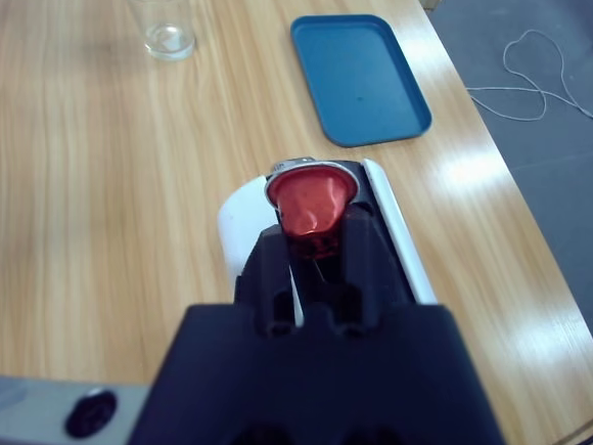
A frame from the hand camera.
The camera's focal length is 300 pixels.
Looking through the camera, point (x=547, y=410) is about 32cm away.
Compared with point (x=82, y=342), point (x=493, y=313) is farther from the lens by 6cm.
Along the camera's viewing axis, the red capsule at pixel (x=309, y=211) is 11cm out.
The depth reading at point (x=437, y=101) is 47cm.
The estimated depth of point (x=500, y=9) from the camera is 184cm.
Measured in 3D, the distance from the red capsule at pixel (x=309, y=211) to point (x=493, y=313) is 36cm.
